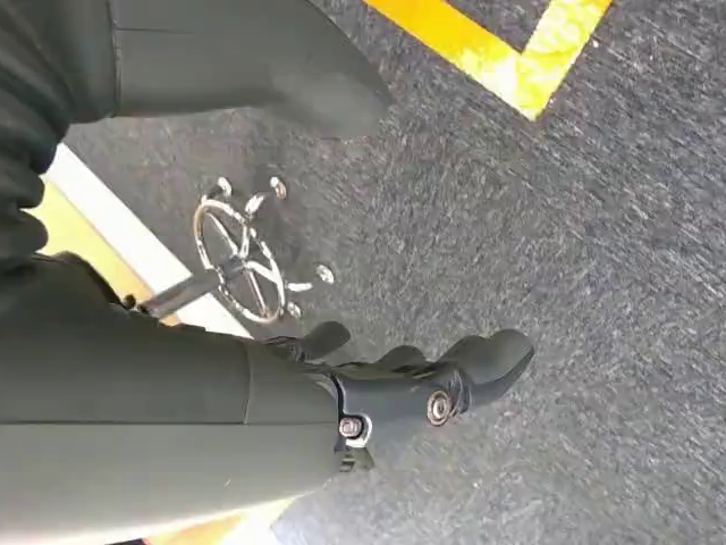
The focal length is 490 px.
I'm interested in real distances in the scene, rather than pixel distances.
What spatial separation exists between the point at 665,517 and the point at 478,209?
599 mm

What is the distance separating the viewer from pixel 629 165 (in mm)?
579

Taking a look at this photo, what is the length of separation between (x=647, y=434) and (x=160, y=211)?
1394 millimetres

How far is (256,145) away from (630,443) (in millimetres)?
909

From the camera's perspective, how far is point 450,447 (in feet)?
3.596

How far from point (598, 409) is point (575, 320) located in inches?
6.61

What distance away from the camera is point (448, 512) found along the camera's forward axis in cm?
122.4

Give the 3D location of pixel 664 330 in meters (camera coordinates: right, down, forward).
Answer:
(0.412, 0.080, 0.640)

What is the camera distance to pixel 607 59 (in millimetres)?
545

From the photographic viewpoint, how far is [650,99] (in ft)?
1.749

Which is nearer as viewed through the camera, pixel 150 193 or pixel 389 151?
pixel 389 151

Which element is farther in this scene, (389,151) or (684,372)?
(389,151)

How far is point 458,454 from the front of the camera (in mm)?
1087

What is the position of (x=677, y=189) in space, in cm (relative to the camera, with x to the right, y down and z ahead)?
(37.3, -9.9, 55.4)

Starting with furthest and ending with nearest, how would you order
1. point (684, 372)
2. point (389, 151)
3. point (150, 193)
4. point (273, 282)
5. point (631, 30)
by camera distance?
point (150, 193)
point (273, 282)
point (389, 151)
point (684, 372)
point (631, 30)

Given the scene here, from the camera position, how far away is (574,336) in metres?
0.743

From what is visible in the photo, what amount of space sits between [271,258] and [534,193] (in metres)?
0.605

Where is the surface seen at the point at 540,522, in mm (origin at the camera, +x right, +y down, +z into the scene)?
(374, 527, 1000)

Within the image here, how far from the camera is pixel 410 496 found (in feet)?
4.295

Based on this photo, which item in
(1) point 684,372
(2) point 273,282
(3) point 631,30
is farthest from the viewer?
(2) point 273,282

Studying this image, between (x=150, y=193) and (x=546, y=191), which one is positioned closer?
(x=546, y=191)

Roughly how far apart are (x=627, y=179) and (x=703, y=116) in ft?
0.350

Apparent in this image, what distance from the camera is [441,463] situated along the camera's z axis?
1.147m
